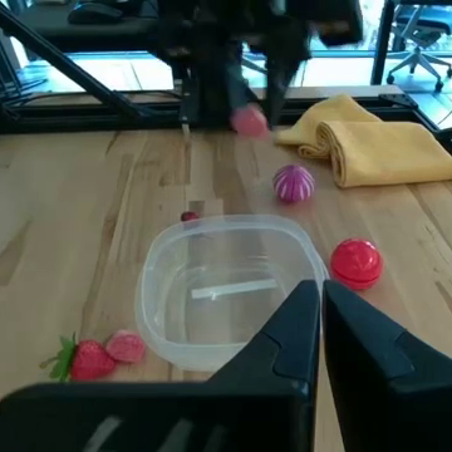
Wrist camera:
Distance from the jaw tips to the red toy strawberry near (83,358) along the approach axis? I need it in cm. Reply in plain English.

17.9 cm in the pointing direction.

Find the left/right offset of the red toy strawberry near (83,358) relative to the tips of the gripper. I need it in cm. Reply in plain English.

Approximately 17.8 cm left.

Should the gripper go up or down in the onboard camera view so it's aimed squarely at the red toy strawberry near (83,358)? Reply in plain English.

Should be down.

